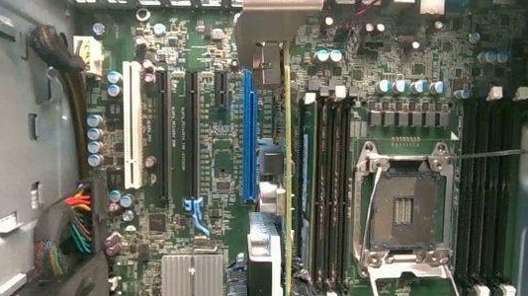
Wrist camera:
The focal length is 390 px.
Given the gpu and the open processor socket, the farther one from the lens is the open processor socket.
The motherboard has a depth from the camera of 28.1cm.
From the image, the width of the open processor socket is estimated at 7.7cm.
